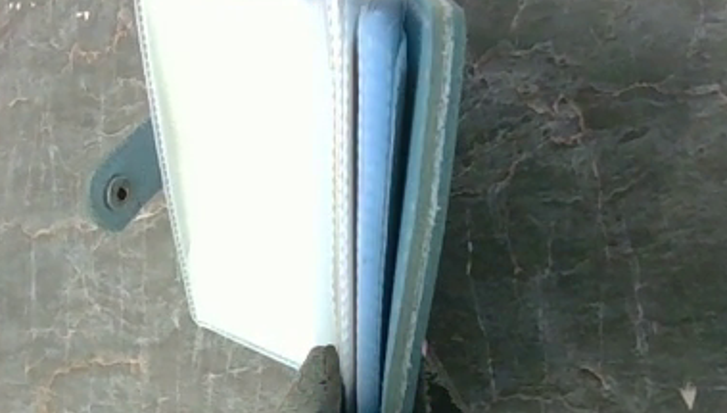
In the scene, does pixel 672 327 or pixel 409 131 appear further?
pixel 672 327

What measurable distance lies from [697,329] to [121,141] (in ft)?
0.68

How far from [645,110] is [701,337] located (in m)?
0.04

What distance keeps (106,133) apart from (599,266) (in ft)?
0.65

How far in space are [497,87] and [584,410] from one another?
72 mm

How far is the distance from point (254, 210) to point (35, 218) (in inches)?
7.13

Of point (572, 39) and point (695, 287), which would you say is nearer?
point (695, 287)

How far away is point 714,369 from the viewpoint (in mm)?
145

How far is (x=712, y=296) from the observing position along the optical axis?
148mm

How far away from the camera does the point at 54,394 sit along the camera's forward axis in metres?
0.30

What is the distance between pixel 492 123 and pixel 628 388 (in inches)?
2.55

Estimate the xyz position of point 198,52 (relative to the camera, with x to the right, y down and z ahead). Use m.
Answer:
(-0.035, -0.033, 0.182)

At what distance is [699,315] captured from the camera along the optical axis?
0.488 feet

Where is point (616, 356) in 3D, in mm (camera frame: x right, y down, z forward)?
(49, 29, 159)

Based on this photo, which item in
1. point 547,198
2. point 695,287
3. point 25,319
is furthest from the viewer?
point 25,319

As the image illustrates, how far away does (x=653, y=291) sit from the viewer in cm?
15.5

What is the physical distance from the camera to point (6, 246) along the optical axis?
0.34m

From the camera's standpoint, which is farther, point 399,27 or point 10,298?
point 10,298

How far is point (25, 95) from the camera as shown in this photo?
345 millimetres

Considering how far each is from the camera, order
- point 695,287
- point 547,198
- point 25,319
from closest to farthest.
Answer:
point 695,287 → point 547,198 → point 25,319

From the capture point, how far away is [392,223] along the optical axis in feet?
0.34

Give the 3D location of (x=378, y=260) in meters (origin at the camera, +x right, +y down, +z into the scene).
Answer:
(0.002, 0.007, 0.102)

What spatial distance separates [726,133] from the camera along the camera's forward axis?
0.493ft
